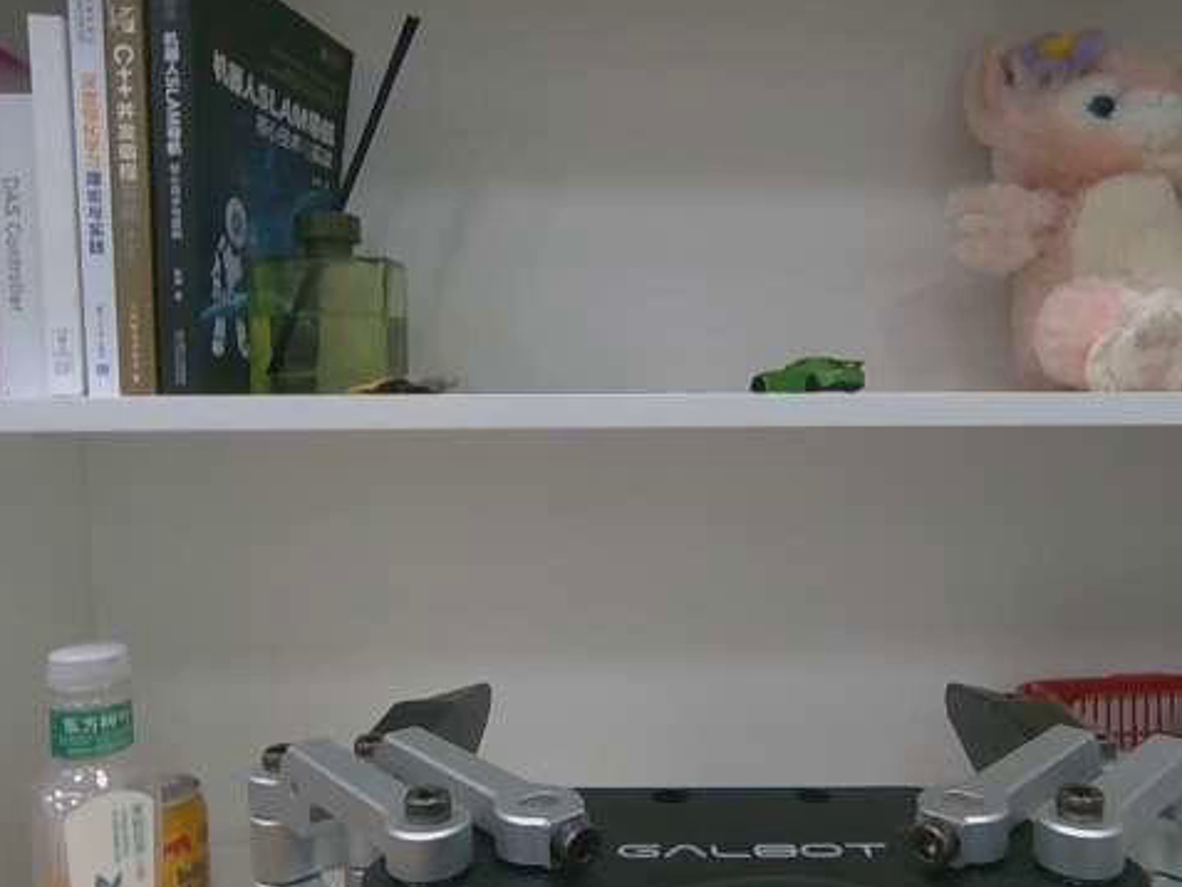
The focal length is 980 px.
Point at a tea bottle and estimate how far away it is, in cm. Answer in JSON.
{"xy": [95, 875], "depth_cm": 53.2}
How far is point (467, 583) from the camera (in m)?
0.766
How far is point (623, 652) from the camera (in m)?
0.779
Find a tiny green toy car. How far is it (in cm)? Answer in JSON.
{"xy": [811, 372], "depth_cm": 62.4}
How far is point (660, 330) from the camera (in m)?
0.763
